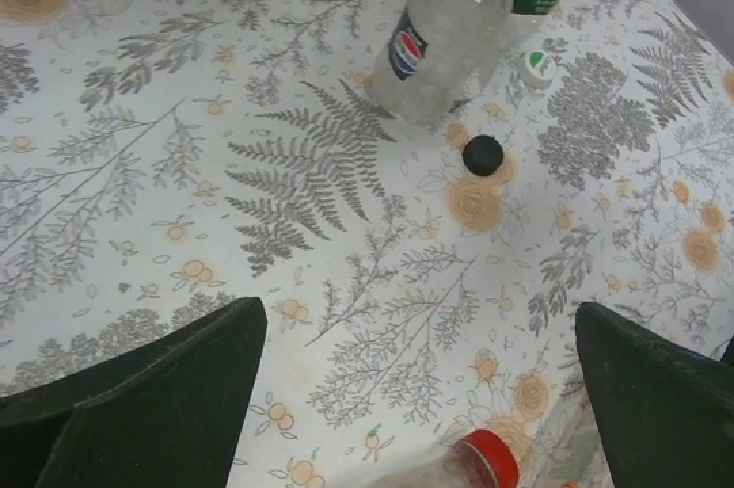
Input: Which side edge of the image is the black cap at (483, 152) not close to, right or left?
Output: Left.
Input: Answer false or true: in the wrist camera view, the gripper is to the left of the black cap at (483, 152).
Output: True.
